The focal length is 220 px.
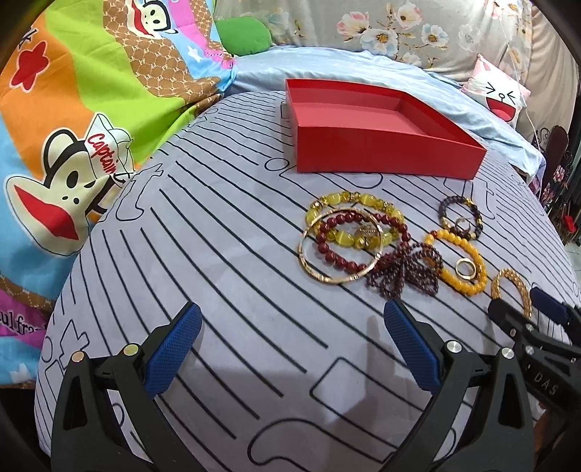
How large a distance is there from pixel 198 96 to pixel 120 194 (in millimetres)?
283

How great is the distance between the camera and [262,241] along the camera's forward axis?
0.161 metres

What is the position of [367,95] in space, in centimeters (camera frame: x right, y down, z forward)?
(14.7, -26.7, 34.6)

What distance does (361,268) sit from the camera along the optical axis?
5.61 inches

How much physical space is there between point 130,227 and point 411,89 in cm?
68.2

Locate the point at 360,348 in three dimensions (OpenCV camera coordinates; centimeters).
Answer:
(4.0, 6.4, 11.3)

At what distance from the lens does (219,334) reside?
118 millimetres

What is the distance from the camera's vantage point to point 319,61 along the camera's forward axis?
23.62 inches

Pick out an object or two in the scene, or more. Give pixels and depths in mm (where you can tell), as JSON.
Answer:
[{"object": "red box", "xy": [381, 153], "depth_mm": 198}, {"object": "light blue sheet", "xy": [327, 65], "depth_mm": 544}, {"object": "bright cartoon-monkey blanket", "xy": [72, 145]}]

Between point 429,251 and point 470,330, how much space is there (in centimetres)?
7.0

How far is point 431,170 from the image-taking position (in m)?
0.208

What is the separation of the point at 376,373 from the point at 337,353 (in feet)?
0.086

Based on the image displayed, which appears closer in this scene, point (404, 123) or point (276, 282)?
point (276, 282)

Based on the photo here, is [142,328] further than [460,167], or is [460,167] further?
[460,167]

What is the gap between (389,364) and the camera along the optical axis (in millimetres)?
105

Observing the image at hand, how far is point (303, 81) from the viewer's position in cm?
33.5

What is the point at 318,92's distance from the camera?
0.349 m

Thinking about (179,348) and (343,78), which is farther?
(343,78)
